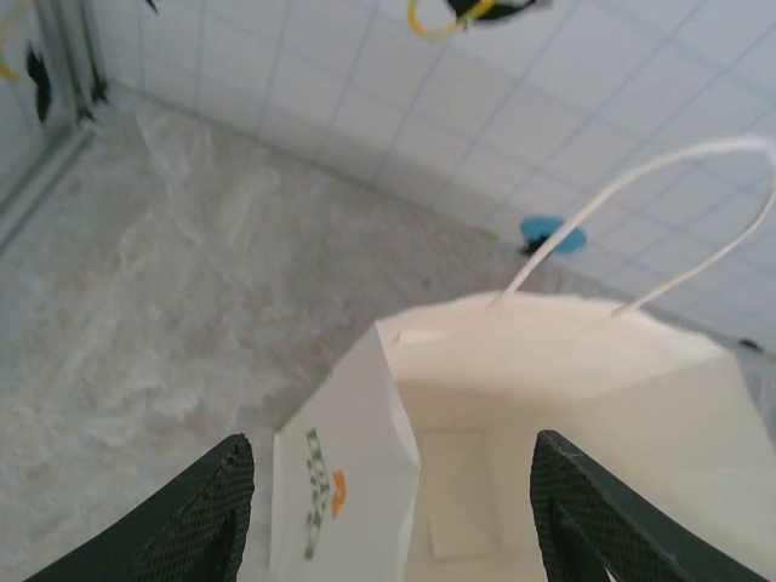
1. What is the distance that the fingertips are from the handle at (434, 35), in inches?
16.4 inches.
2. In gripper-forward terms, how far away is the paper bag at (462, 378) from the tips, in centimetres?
19.9 centimetres.
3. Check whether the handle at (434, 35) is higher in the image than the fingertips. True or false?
True.
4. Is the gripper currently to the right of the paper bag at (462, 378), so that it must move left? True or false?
False.
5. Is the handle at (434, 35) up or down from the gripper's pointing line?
Up.
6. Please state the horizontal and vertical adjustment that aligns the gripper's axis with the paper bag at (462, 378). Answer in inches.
Right: 2.0 inches / down: 5.3 inches.
